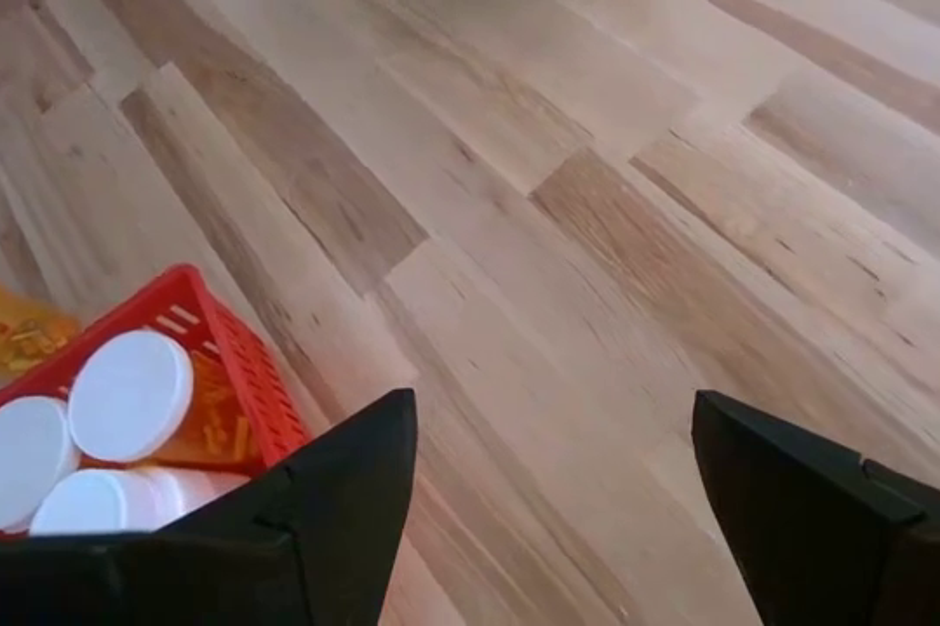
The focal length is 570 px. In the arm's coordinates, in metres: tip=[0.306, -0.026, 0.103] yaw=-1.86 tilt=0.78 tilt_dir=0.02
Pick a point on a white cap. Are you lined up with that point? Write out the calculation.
White cap: pixel (21, 454)
Where the gripper would land if it went straight down: (627, 467)
Gap right in the picture ~ -0.199 m
Gap up in the picture ~ 0.001 m
Picture right, in the arm's axes = (cos(yaw), sin(yaw)) = (cos(-1.86), sin(-1.86)) = (-0.285, -0.958)
Picture up, in the arm's axes = (-sin(yaw), cos(yaw)) = (0.958, -0.285)
Move = gap right * picture right + gap up * picture up = -0.199 * (-0.285, -0.958) + 0.001 * (0.958, -0.285) = (0.058, 0.190) m
Target = tip + move = (0.306, -0.026) + (0.058, 0.190) = (0.364, 0.164) m
Length of the move = sqrt(0.058**2 + 0.190**2) = 0.199 m
Lined up (within 0.02 m)? 0.199 >= 0.02, so no
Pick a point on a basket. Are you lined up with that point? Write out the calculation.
Basket: pixel (173, 306)
Where the gripper would land if it went straight down: (627, 467)
Gap right in the picture ~ -0.169 m
Gap up in the picture ~ 0.061 m
Picture right, in the arm's axes = (cos(yaw), sin(yaw)) = (cos(-1.86), sin(-1.86)) = (-0.285, -0.958)
Picture up, in the arm's axes = (-sin(yaw), cos(yaw)) = (0.958, -0.285)
Move = gap right * picture right + gap up * picture up = -0.169 * (-0.285, -0.958) + 0.061 * (0.958, -0.285) = (0.107, 0.145) m
Target = tip + move = (0.306, -0.026) + (0.107, 0.145) = (0.413, 0.119) m
Length of the move = sqrt(0.107**2 + 0.145**2) = 0.180 m
Lined up (within 0.02 m)? 0.180 >= 0.02, so no
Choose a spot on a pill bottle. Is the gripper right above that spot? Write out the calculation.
Pill bottle: pixel (6, 331)
Where the gripper would land if it went straight down: (627, 467)
Gap right in the picture ~ -0.272 m
Gap up in the picture ~ 0.063 m
Picture right, in the arm's axes = (cos(yaw), sin(yaw)) = (cos(-1.86), sin(-1.86)) = (-0.285, -0.958)
Picture up, in the arm's axes = (-sin(yaw), cos(yaw)) = (0.958, -0.285)
Move = gap right * picture right + gap up * picture up = -0.272 * (-0.285, -0.958) + 0.063 * (0.958, -0.285) = (0.138, 0.243) m
Target = tip + move = (0.306, -0.026) + (0.138, 0.243) = (0.444, 0.217) m
Length of the move = sqrt(0.138**2 + 0.243**2) = 0.279 m
Lined up (within 0.02 m)? 0.279 >= 0.02, so no
